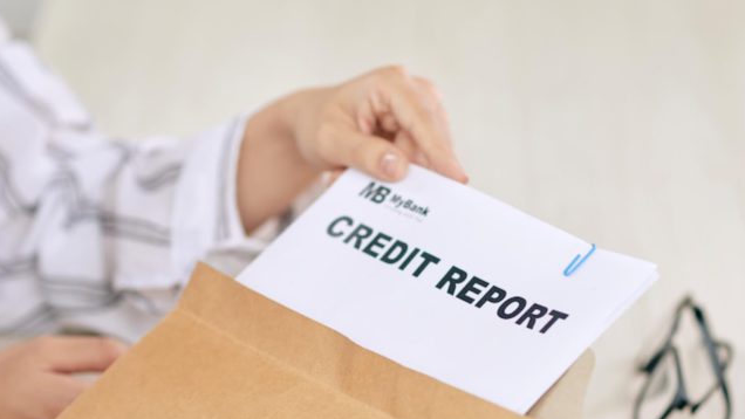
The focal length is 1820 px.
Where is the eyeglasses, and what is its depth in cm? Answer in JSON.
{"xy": [676, 380], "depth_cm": 135.6}
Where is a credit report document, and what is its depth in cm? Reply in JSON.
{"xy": [450, 281], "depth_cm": 110.8}
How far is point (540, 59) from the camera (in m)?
1.793
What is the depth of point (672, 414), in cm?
132.3
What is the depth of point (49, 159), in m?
1.530
